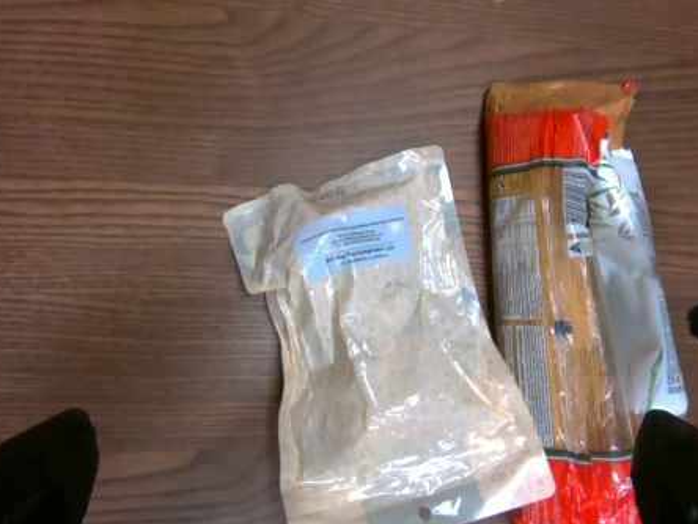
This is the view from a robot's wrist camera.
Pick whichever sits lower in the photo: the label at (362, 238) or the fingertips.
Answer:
the fingertips
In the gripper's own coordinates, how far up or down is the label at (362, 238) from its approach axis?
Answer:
5 centimeters down
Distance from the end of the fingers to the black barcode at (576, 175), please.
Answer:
around 27 centimeters
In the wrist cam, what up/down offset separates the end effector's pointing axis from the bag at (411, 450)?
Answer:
16 centimeters down
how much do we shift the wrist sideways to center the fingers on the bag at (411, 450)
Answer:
3 centimeters to the right
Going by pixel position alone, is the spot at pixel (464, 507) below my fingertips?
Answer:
yes
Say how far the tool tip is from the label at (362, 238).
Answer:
around 22 centimeters
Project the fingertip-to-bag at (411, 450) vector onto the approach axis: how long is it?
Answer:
around 15 centimeters
